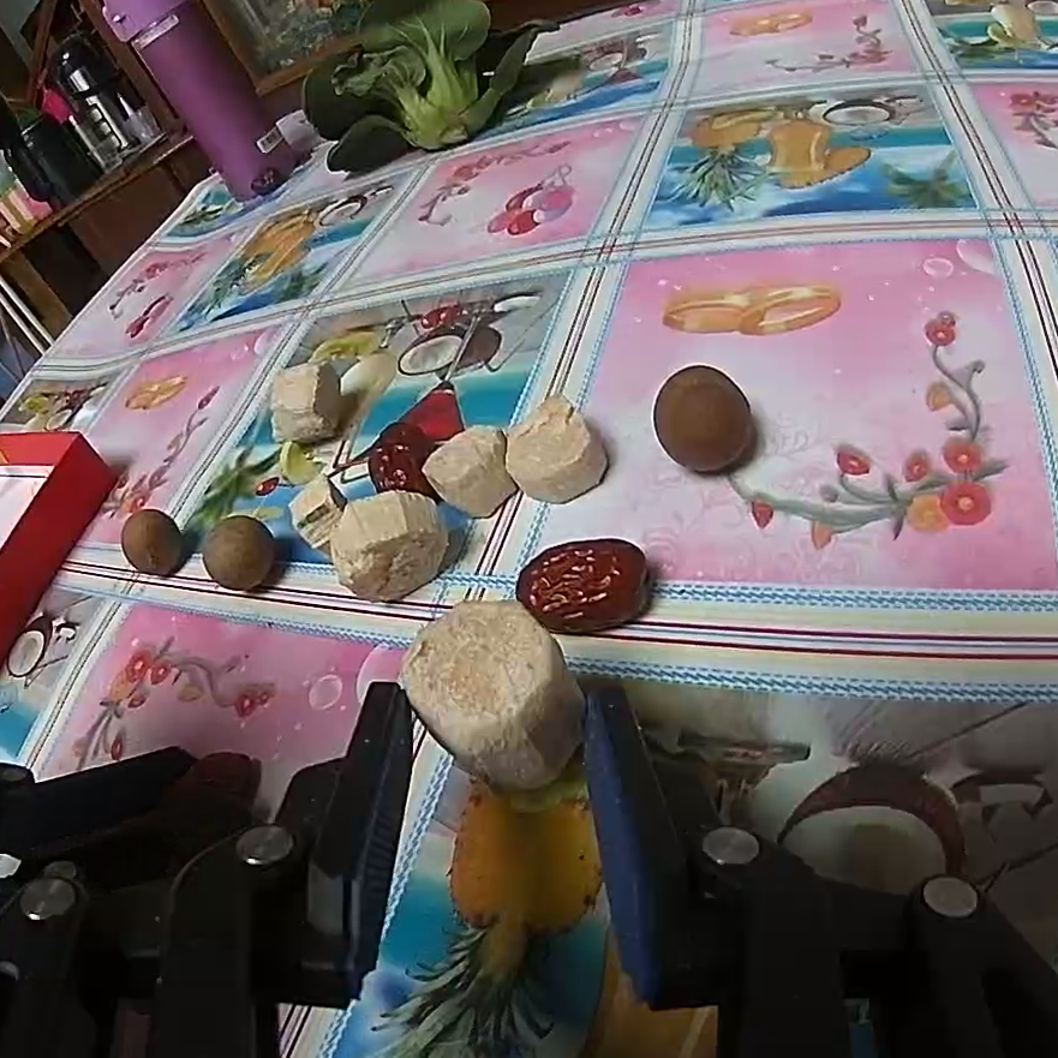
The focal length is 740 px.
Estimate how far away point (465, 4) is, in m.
0.372
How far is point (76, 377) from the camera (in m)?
0.427
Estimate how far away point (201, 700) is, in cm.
19.0
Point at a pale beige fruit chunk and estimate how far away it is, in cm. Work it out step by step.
Location: (489, 687)
Edge pixels: (440, 743), (559, 648)
Size in the image = √((559 - 440)² + (743 - 648)²) = 152 px
True size ≈ 2.4 cm
Depth = focal length × true size / size in the image = 740 × 2.4 / 152 = 11.7 cm
